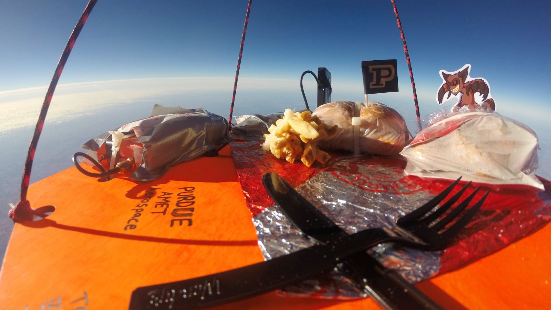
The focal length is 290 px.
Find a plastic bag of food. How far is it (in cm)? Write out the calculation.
Location: (162, 141)
Endpoints: (85, 160), (227, 127)
Span in pixels = √((227 − 85)² + (160 − 127)²) = 146 px
Real span ≈ 14.7 cm
Depth = focal length × real span ÷ span in pixels = 290 × 14.7 ÷ 146 = 29.2 cm
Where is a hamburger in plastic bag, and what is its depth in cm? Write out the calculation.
Location: (371, 127)
Endpoints: (312, 115), (407, 136)
Span in pixels = √((407 − 312)² + (136 − 115)²) = 97 px
Real span ≈ 9.9 cm
Depth = focal length × real span ÷ span in pixels = 290 × 9.9 ÷ 97 = 29.6 cm
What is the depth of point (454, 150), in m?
0.22
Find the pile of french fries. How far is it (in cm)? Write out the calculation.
Location: (298, 138)
Endpoints: (264, 136), (331, 136)
Span in pixels = 331 − 264 = 67 px
Real span ≈ 6.5 cm
Depth = focal length × real span ÷ span in pixels = 290 × 6.5 ÷ 67 = 28.1 cm
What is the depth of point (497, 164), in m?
0.20
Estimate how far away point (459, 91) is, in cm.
36.6
